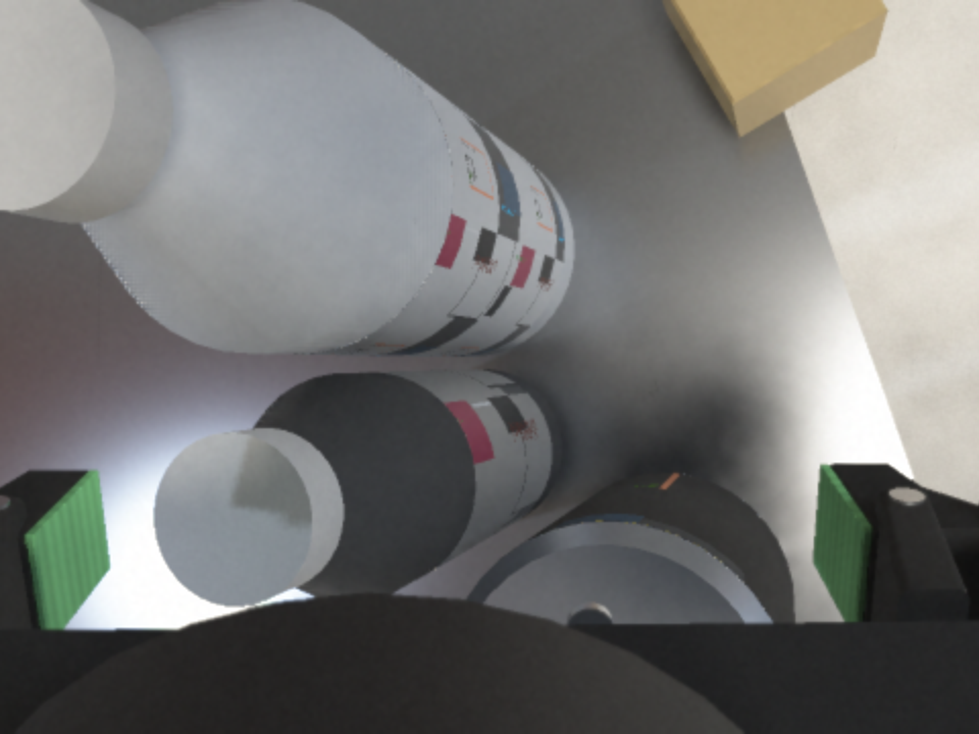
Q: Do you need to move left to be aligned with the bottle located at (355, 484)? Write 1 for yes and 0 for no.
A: 1
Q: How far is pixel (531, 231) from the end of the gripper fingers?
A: About 126 mm.
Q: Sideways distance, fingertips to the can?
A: 35 mm to the right.
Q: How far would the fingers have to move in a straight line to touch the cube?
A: About 168 mm.
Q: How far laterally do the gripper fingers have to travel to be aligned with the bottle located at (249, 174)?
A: 32 mm to the left.
